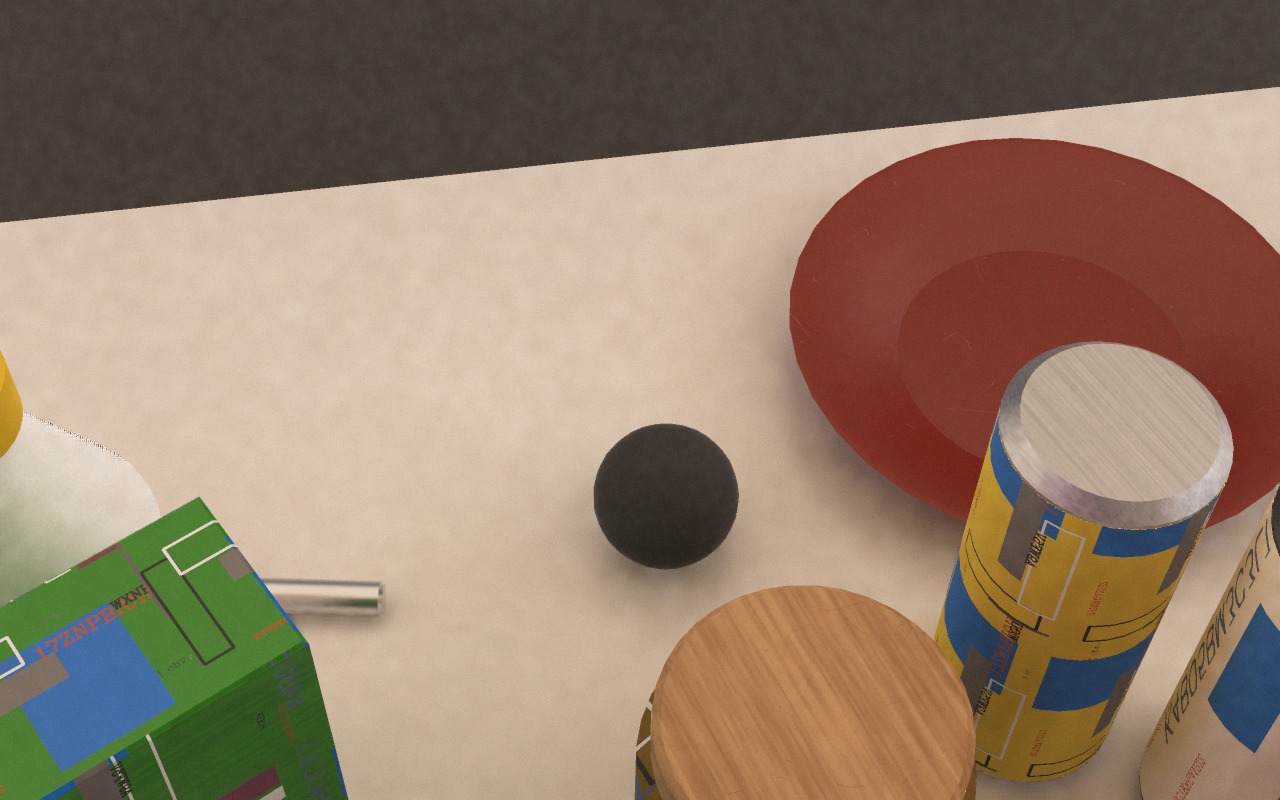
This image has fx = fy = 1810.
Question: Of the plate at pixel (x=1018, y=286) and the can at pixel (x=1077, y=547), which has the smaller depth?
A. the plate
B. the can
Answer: B

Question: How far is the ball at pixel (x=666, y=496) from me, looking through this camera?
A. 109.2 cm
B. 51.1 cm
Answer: B

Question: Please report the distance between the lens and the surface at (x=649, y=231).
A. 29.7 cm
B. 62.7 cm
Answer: B

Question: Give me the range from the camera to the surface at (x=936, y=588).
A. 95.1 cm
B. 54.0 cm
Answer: B

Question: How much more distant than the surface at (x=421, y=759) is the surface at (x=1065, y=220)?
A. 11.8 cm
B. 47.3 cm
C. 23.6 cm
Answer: A

